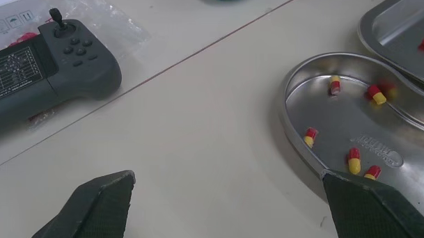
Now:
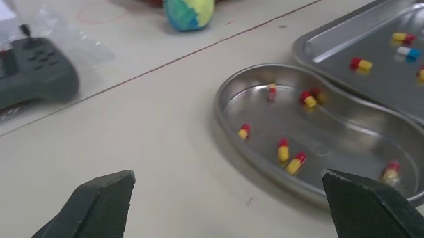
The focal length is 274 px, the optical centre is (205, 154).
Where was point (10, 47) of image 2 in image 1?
[37, 31]
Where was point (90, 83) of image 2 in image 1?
[128, 71]
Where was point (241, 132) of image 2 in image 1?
[307, 138]
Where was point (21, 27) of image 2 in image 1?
[52, 12]
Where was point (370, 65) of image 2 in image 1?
out of view
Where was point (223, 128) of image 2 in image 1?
[294, 140]
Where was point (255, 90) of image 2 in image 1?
[316, 81]
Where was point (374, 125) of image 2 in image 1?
out of view
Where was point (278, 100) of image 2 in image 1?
[342, 95]
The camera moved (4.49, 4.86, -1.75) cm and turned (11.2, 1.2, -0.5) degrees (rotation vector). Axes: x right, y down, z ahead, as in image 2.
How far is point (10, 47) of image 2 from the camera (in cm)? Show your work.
Match in image 1: (37, 31)
Lens distortion: small
Corrected for the turn = (37, 31) rotated by (-11.2, -1.2, 0.5) degrees = (41, 88)
Disparity in y = 88 - 47 = 41 px
Pixels from centre = 88 - 154 = -66 px
Depth = (focal length * move down - pixels from centre * move ahead) / disparity = (274 * 4.86 - (-66) * (-1.75)) / 41 = (1331.64 - 115.5) / 41 = 1216.14 / 41 = 29.7 cm
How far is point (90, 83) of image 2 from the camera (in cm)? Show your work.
Match in image 1: (128, 71)
Lens distortion: small
Corrected for the turn = (128, 71) rotated by (-11.2, -1.2, 0.5) degrees = (125, 126)
Disparity in y = 126 - 83 = 43 px
Pixels from centre = 126 - 154 = -28 px
Depth = (focal length * move down - pixels from centre * move ahead) / disparity = (274 * 4.86 - (-28) * (-1.75)) / 43 = (1331.64 - 49) / 43 = 1282.64 / 43 = 29.8 cm
